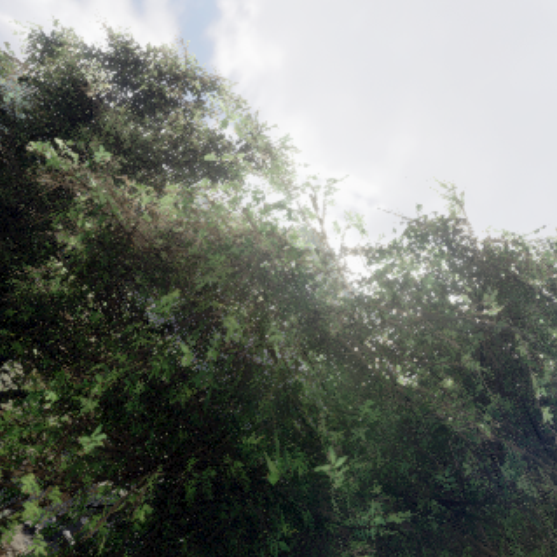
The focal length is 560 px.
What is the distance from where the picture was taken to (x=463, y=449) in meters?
3.19

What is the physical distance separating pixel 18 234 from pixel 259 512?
7864mm

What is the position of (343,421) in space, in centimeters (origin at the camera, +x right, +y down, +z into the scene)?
(27, 55, 233)

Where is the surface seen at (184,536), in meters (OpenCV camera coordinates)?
(-0.23, 0.64, 1.60)

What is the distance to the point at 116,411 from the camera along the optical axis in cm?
253

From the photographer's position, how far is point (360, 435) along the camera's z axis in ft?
5.98

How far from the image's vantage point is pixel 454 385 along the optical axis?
130 inches

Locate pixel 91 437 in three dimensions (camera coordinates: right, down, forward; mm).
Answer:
(-432, 363, 1474)

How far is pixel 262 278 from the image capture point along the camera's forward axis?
2249 millimetres

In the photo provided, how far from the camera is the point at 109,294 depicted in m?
3.27

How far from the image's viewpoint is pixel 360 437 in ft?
6.54

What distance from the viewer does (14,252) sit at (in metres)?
8.07

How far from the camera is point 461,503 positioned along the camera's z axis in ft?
7.10
